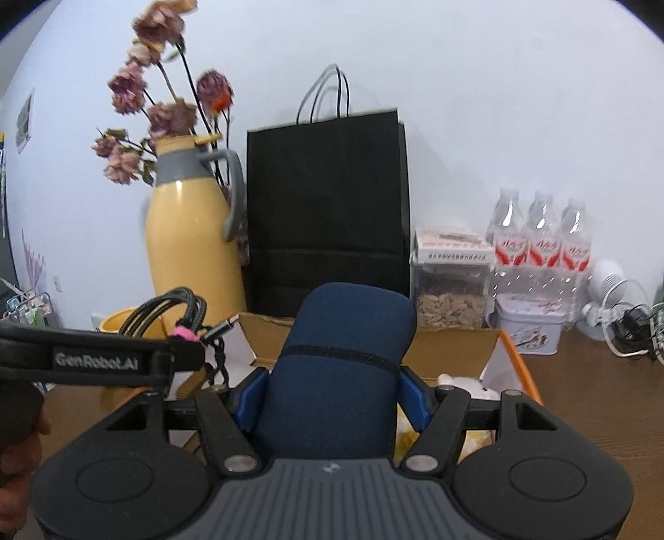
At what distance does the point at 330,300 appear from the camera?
0.14 meters

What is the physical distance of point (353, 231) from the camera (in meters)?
0.43

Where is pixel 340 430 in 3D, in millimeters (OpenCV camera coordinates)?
(3, 46, 102)

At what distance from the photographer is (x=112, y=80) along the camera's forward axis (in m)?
0.29

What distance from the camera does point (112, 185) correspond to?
71.7 centimetres

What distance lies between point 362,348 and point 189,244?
1.068 feet

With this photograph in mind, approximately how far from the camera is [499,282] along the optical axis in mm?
431

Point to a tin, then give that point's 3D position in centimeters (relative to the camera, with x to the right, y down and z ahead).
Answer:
[530,327], at (27.2, 3.9, 35.7)

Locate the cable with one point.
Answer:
[200,312]

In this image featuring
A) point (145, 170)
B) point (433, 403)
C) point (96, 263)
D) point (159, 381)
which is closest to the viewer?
point (433, 403)

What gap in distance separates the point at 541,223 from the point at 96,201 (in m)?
1.19

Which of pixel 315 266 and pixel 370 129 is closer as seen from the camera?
pixel 370 129

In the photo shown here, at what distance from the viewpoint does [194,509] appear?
40 millimetres

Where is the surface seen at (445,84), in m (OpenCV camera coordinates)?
(0.187, -0.356, 0.395)

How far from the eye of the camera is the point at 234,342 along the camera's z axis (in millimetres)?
366

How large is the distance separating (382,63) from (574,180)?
0.39 m

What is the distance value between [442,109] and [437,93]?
3.1 cm

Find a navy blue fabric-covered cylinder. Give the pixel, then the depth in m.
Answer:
[344, 332], 0.126 m

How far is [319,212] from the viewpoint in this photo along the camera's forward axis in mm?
438

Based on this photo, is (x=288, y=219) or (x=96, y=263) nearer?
(x=288, y=219)
